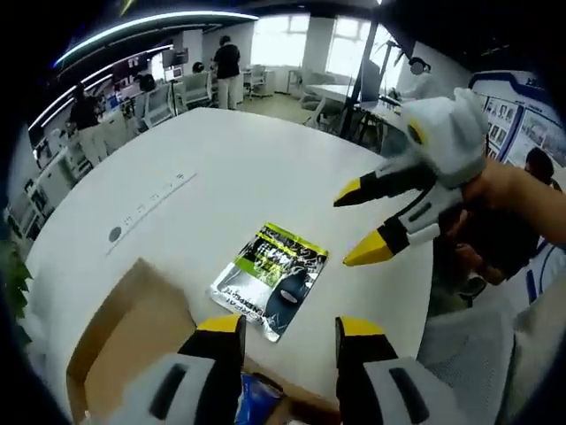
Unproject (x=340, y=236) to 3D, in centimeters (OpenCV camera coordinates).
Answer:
(8.7, 1.1, 32.4)

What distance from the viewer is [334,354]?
7.96 inches

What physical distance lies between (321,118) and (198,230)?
2.33 metres

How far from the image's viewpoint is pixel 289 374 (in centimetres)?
18.2

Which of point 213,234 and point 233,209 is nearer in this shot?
point 213,234

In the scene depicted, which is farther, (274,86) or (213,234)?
(274,86)

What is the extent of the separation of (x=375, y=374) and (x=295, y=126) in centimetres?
73.3

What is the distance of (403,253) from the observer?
31.6 cm

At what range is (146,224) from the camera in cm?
29.0

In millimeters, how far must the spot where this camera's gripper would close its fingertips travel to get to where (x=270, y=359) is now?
132

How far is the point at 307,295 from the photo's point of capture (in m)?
0.25

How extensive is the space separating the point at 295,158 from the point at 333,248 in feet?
0.93

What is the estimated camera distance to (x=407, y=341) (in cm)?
21.2

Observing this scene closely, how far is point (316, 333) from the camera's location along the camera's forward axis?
22.0 centimetres

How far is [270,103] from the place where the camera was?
3.16 meters

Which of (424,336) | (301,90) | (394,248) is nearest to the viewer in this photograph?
(394,248)

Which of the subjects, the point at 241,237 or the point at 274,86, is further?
the point at 274,86

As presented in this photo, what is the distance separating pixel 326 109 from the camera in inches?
73.27

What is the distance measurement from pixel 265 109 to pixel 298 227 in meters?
3.37

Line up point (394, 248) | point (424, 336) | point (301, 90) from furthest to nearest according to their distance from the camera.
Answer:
point (301, 90) > point (424, 336) > point (394, 248)

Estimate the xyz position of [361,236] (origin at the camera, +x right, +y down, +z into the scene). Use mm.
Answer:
(129, 12, 329)

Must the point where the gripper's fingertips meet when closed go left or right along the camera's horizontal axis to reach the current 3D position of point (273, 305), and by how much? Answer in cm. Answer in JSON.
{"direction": "left", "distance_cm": 2.2}

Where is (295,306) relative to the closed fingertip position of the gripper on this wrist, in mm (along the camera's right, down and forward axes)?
(8, 53, 115)

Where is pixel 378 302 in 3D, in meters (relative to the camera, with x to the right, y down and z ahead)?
(0.136, 0.112, 0.253)

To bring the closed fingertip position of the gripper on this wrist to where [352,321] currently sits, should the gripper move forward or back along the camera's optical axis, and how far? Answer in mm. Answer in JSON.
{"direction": "back", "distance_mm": 25}

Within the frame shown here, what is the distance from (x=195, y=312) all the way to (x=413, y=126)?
1.056ft

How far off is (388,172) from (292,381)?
27.5 centimetres
